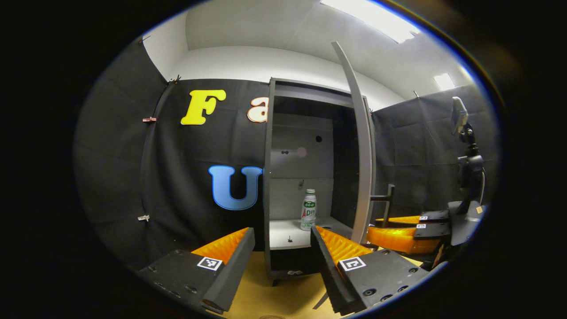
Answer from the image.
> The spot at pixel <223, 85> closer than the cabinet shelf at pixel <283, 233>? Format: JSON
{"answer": false}
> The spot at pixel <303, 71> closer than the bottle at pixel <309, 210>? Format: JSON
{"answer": false}
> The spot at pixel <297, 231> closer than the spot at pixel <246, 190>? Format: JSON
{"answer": true}
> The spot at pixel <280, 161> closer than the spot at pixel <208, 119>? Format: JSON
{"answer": true}
